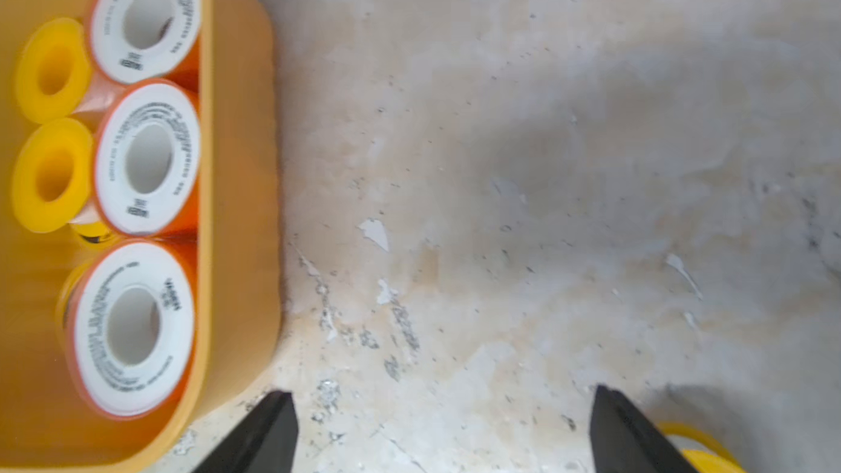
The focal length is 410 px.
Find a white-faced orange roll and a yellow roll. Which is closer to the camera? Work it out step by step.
White-faced orange roll: pixel (148, 132), depth ≈ 19.5 cm
Yellow roll: pixel (51, 195), depth ≈ 21.7 cm
Depths: 19.5 < 21.7
Closer to the camera: white-faced orange roll
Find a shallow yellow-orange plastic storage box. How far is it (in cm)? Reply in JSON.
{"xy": [11, 426], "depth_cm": 18.9}
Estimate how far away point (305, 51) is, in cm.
24.2
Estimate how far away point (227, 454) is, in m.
0.07
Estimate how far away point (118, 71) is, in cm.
20.7
